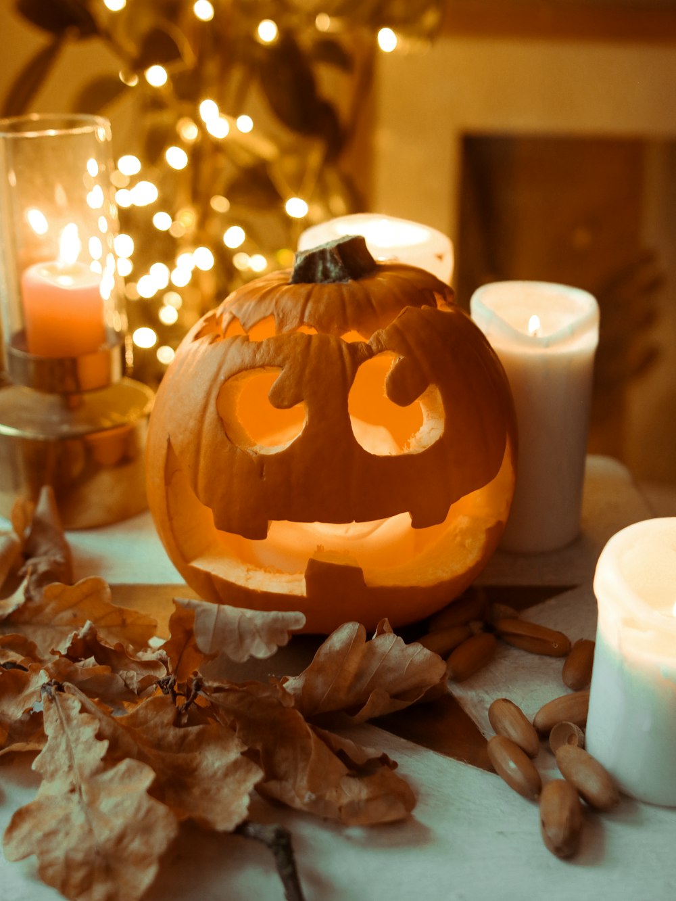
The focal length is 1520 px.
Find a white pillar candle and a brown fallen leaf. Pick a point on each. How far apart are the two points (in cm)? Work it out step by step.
White pillar candle: pixel (543, 400), depth ≈ 89.7 cm
Brown fallen leaf: pixel (309, 759), depth ≈ 70.1 cm
Offset in the image plane ≈ 21.8 cm
Depth offset = 89.7 - 70.1 = 19.6 cm
Total distance = √(offset in the image plane² + depth offset²) = √(21.8² + 19.6²) = 29.3 cm
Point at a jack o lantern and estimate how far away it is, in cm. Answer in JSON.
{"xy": [334, 445], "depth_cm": 76.9}
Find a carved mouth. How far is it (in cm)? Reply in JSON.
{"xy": [333, 540], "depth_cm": 82.3}
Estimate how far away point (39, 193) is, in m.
0.96
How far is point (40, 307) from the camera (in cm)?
94.1
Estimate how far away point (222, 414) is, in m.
0.80
